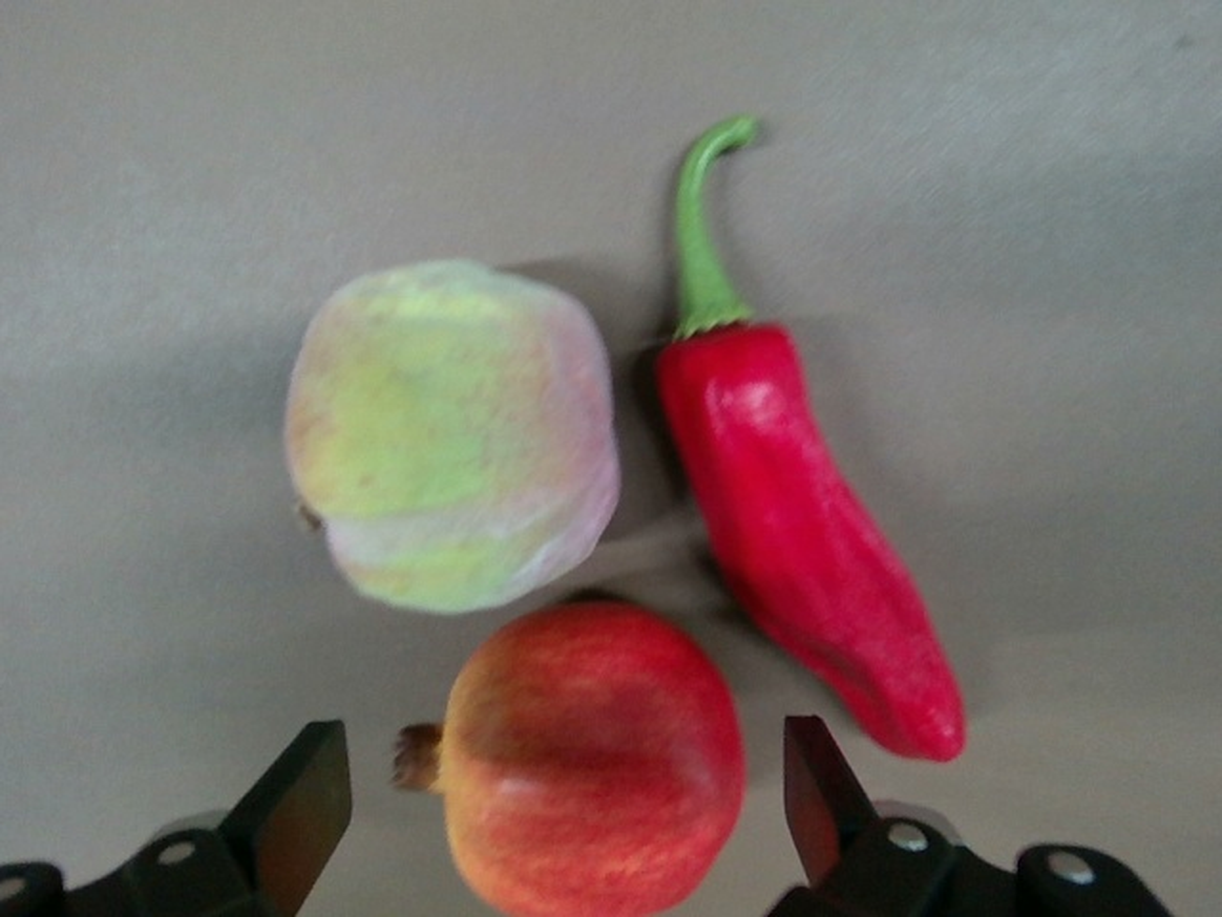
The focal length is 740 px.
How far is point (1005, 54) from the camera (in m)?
0.164
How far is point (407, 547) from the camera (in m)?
0.143
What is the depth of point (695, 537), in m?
0.203
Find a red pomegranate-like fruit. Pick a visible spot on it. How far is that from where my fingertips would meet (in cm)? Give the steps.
Where the fingertips would meet: pixel (567, 730), depth ≈ 16.4 cm
Red pomegranate-like fruit: pixel (587, 763), depth ≈ 16.0 cm
Ahead = object depth − fingertip depth = 16.0 − 16.4 = -0.4 cm
Right of the fingertips ≈ 0.5 cm
Down from the fingertips ≈ 0.6 cm
Total distance = √(ahead² + right² + down²) = √((-0.4)² + 0.5² + 0.6²) = 0.9 cm
